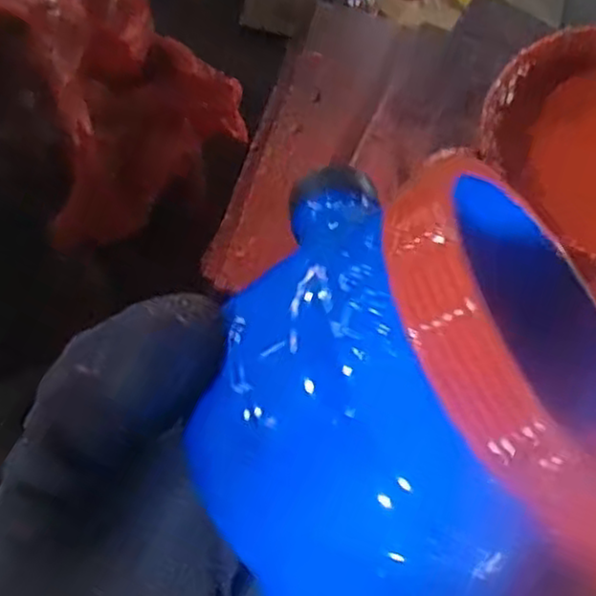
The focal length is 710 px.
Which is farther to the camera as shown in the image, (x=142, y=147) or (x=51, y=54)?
(x=142, y=147)

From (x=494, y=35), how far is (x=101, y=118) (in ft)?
1.086

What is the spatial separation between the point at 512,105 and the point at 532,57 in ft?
0.094

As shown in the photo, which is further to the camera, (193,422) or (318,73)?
(318,73)

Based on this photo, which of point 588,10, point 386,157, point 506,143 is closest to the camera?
point 506,143

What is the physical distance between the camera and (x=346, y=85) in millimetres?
530

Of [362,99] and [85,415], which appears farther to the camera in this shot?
[362,99]

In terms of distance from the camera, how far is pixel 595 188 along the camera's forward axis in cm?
40.3

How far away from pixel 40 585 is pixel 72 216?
441 millimetres

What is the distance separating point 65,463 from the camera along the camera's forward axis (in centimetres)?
14.8

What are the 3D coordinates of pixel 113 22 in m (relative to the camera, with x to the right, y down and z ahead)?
(-0.160, -0.237, 0.628)

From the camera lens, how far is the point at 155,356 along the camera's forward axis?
5.60 inches

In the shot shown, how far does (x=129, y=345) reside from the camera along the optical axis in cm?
14.3

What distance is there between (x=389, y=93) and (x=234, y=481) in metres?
0.404

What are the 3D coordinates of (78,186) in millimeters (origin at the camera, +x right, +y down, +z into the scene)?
(-172, -87, 559)

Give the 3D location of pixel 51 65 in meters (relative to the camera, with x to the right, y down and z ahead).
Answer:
(-0.178, -0.167, 0.521)

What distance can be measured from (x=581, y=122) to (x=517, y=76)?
0.147 ft

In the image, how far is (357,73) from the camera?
0.530m

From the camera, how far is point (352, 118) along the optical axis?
52.6 centimetres

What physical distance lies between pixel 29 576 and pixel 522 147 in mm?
334

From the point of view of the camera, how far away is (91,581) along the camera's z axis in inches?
6.49

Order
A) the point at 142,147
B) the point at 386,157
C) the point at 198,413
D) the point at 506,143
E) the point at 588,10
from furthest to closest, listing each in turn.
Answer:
the point at 588,10, the point at 142,147, the point at 386,157, the point at 506,143, the point at 198,413

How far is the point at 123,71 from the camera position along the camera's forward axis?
2.094 feet
